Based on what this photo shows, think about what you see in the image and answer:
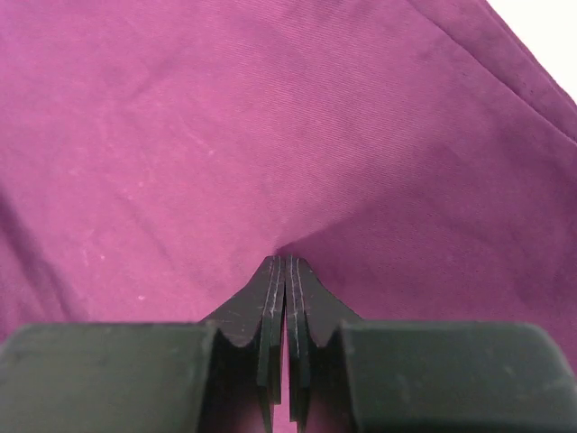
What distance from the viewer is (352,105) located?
135mm

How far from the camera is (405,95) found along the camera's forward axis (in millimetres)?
129

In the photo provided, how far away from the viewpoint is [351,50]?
13.0 cm

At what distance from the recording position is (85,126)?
0.16m

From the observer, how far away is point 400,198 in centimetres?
14.9

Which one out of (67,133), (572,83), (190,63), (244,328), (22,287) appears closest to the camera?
(244,328)

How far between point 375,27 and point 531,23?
5.1 centimetres

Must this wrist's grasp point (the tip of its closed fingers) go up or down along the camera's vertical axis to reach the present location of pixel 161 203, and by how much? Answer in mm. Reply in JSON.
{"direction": "up", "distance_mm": 24}

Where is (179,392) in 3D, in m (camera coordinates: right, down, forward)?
(-0.009, 0.015, 0.029)

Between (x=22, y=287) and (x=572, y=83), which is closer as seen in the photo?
(x=572, y=83)

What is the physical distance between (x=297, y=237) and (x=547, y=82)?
0.11 meters

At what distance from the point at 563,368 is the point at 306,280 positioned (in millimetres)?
81

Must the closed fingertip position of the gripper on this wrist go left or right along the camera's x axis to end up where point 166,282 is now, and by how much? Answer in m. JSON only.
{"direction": "left", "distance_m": 0.058}

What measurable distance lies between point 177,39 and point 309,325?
12.9 centimetres

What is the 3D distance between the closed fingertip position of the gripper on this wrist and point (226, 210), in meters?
0.04

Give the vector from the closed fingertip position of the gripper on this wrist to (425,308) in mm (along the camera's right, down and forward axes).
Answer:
(64, 22, 6)

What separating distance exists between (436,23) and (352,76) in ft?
0.11

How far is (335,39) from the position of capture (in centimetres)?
13.1

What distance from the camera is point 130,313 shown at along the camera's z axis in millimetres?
187

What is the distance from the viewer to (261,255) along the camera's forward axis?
0.546ft

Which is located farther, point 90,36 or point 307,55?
point 90,36

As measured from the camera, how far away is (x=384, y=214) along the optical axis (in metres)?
0.15

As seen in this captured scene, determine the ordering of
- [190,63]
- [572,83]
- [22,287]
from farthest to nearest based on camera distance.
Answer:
[22,287] > [190,63] > [572,83]

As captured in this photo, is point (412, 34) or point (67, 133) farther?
point (67, 133)

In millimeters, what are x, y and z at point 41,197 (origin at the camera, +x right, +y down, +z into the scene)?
(-126, -9, 180)

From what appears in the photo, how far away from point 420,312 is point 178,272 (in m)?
0.12

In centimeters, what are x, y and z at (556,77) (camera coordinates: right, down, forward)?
(9.1, -4.6, 11.8)
